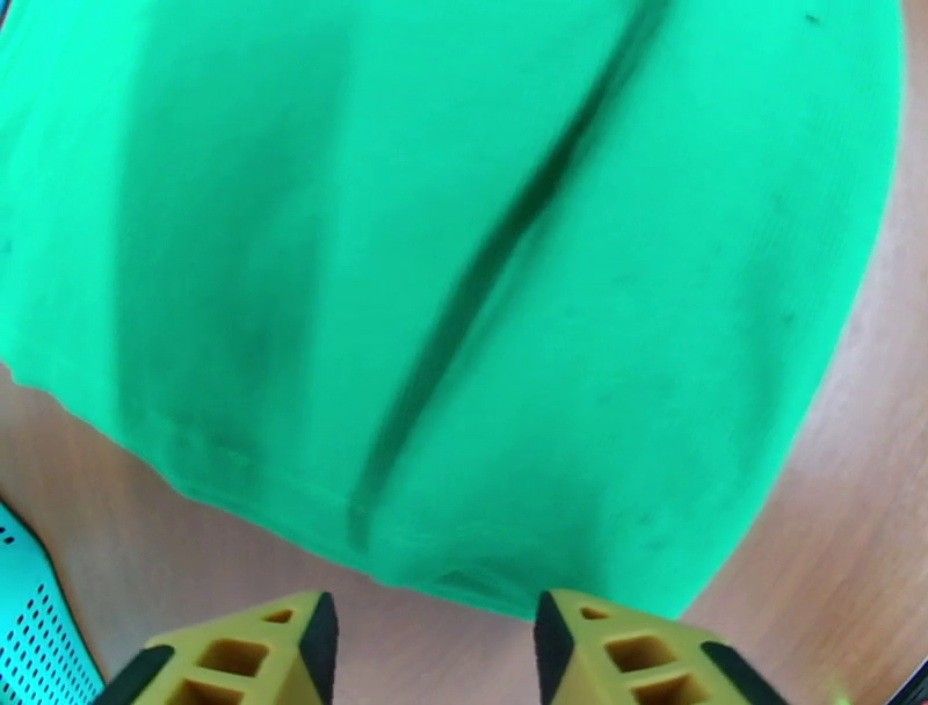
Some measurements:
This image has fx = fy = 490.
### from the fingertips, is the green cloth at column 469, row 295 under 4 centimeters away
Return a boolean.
false

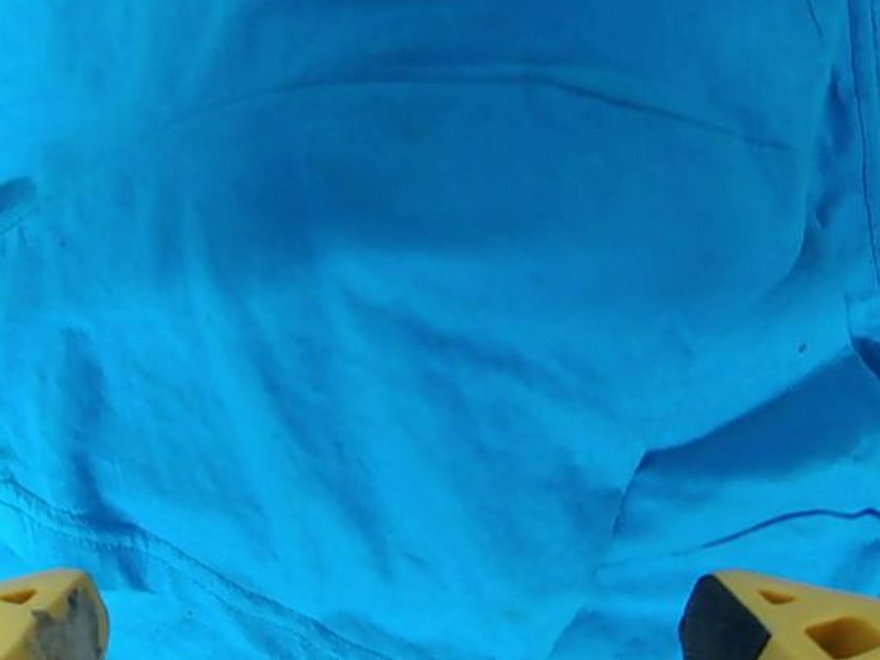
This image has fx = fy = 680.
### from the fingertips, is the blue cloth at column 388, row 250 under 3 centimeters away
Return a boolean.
false

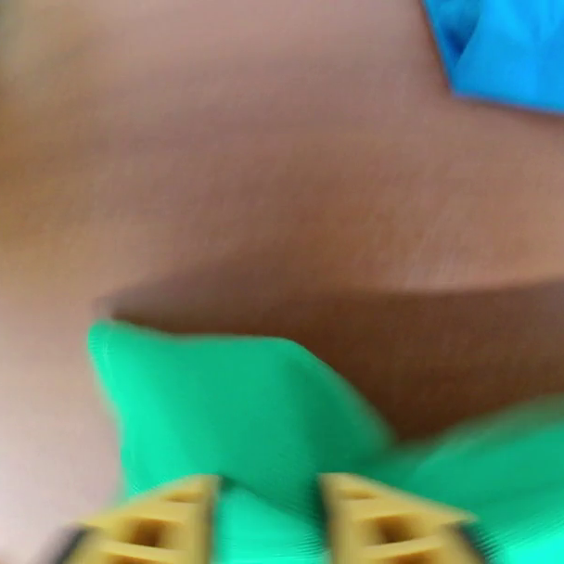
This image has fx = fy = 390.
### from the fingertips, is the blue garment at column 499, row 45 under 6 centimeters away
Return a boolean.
false

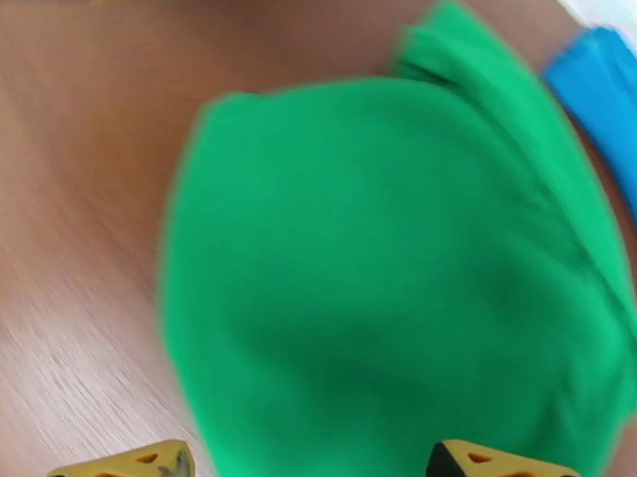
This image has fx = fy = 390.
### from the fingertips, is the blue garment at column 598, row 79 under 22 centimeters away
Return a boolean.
false

